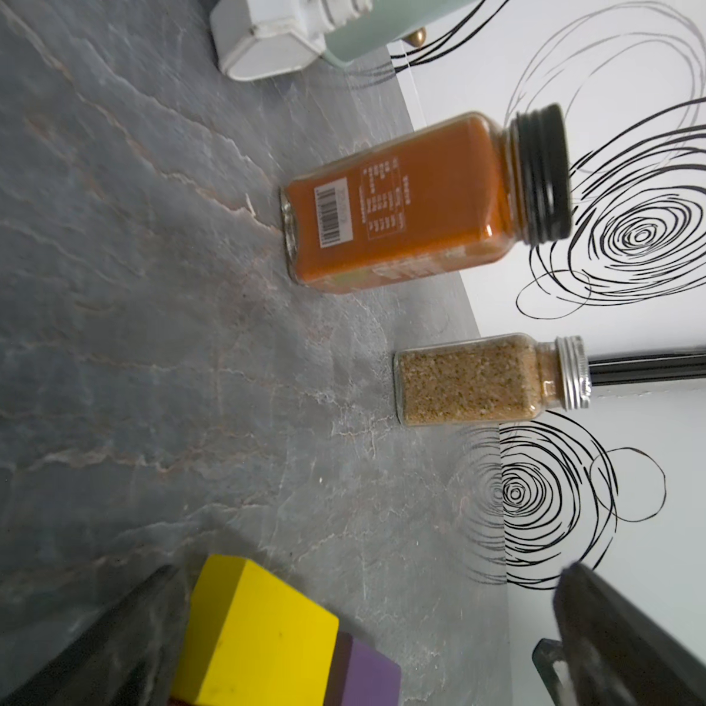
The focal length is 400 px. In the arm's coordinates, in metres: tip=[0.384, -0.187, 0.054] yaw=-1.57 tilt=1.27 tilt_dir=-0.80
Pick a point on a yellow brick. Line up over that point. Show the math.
Yellow brick: pixel (254, 635)
Going straight down, the gripper lands at: (252, 567)
Gap right in the picture ≈ 0.003 m
Gap up in the picture ≈ -0.017 m
Picture right, in the arm's axes = (cos(yaw), sin(yaw)) = (cos(-1.57), sin(-1.57)) = (0.001, -1.000)
Picture up, in the arm's axes = (-sin(yaw), cos(yaw)) = (1.000, 0.001)
Move = gap right * picture right + gap up * picture up = 0.003 * (0.001, -1.000) + (-0.017) * (1.000, 0.001) = (-0.017, -0.003) m
Goal = tip + move = (0.384, -0.187) + (-0.017, -0.003) = (0.367, -0.190) m
Distance to move = sqrt((-0.017)^2 + (-0.003)^2) = 0.017 m
Lined up already (within 0.02 m)? 0.017 < 0.02, so yes
